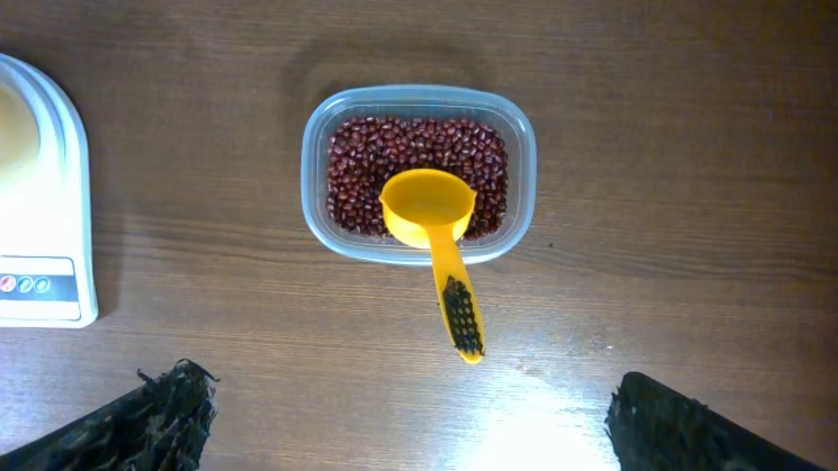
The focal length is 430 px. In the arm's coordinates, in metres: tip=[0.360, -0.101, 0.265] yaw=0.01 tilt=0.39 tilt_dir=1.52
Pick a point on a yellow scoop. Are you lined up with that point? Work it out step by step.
Yellow scoop: pixel (426, 196)
Going straight down, the gripper lands at: (408, 263)
Error right in the picture ≈ 0.012 m
Error up in the picture ≈ 0.054 m
Picture right, in the arm's axes = (cos(yaw), sin(yaw)) = (cos(0.01), sin(0.01)) = (1.000, 0.010)
Picture up, in the arm's axes = (-sin(yaw), cos(yaw)) = (-0.010, 1.000)
Move = error right · picture right + error up · picture up = 0.012 · (1.000, 0.010) + 0.054 · (-0.010, 1.000) = (0.011, 0.054) m
New position = tip + move = (0.360, -0.101) + (0.011, 0.054) = (0.371, -0.047) m
Distance to move = √(0.011² + 0.054²) = 0.055 m
Lined up (within 0.02 m)? 0.055 ≥ 0.02, so no
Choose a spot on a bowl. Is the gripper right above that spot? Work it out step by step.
Bowl: pixel (437, 102)
Going straight down, the gripper lands at: (408, 263)
Error right in the picture ≈ 0.019 m
Error up in the picture ≈ 0.120 m
Picture right, in the arm's axes = (cos(yaw), sin(yaw)) = (cos(0.01), sin(0.01)) = (1.000, 0.010)
Picture up, in the arm's axes = (-sin(yaw), cos(yaw)) = (-0.010, 1.000)
Move = error right · picture right + error up · picture up = 0.019 · (1.000, 0.010) + 0.120 · (-0.010, 1.000) = (0.018, 0.120) m
New position = tip + move = (0.360, -0.101) + (0.018, 0.120) = (0.378, 0.019) m
Distance to move = √(0.018² + 0.120²) = 0.121 m
Lined up (within 0.02 m)? 0.121 ≥ 0.02, so no
